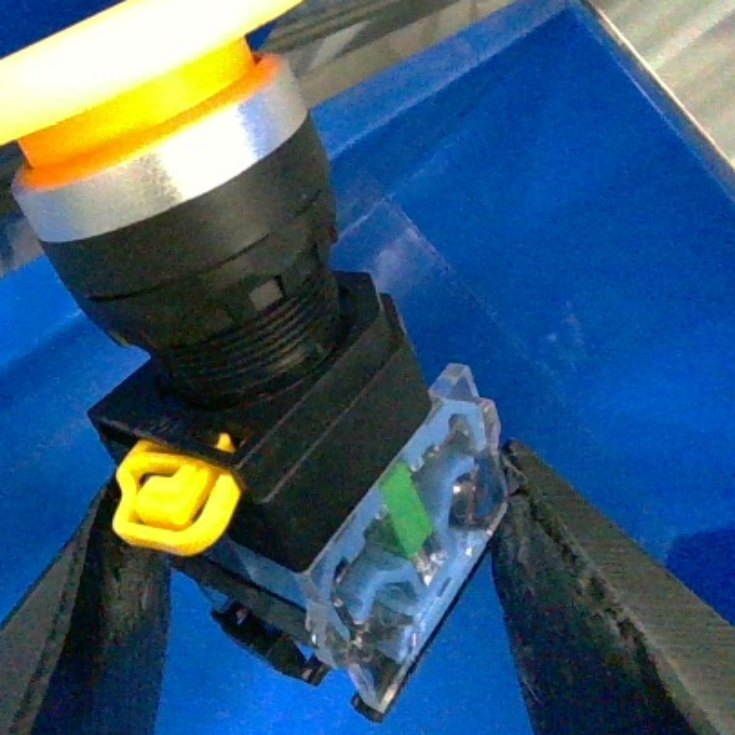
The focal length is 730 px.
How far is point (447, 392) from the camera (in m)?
0.090
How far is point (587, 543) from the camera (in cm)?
7.6
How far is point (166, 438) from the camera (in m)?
0.078
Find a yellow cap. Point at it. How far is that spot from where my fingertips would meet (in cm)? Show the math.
Where the fingertips would meet: pixel (324, 470), depth ≈ 10.0 cm
Yellow cap: pixel (124, 71), depth ≈ 6.3 cm
Ahead = object depth - fingertip depth = 6.3 - 10.0 = -3.7 cm
Right of the fingertips ≈ -2.0 cm
Down from the fingertips ≈ -4.3 cm
Distance = √(ahead² + right² + down²) = √((-3.7)² + (-2.0)² + (-4.3)²) = 6.0 cm
